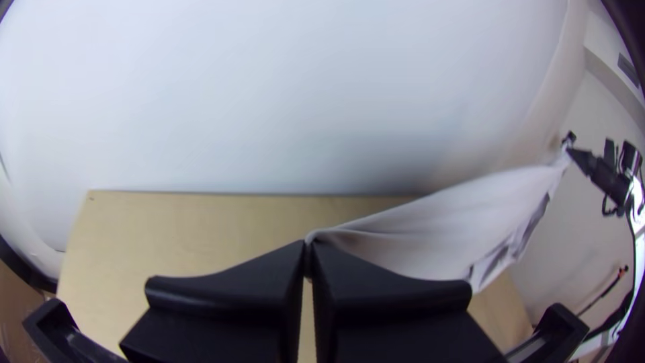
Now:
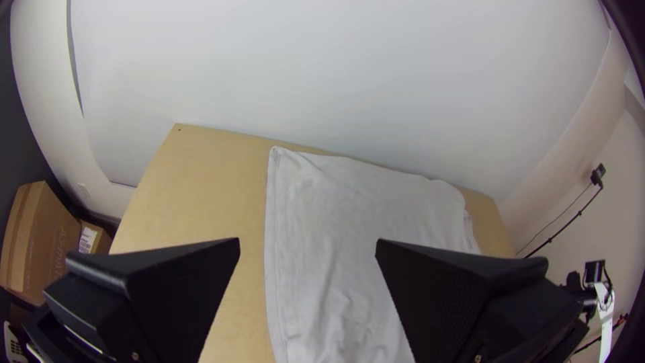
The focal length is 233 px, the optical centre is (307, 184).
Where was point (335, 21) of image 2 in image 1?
[229, 32]
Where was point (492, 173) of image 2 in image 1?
[457, 170]
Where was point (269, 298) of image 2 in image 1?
out of view
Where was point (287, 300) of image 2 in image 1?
out of view
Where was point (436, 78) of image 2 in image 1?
[377, 80]
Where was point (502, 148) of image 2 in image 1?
[465, 143]
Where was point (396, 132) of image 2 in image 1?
[335, 155]
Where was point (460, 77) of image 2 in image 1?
[408, 73]
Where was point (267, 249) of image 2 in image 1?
hidden
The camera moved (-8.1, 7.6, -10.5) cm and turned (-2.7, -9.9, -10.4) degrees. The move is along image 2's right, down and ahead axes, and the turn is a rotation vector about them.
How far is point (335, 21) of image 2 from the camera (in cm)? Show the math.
Same point in image 1: (229, 32)
Lens distortion: too large to triangulate
Depth ≈ 38.8 cm
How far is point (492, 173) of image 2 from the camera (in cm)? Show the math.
Same point in image 1: (457, 170)
Lens distortion: too large to triangulate
Depth ≈ 73.6 cm
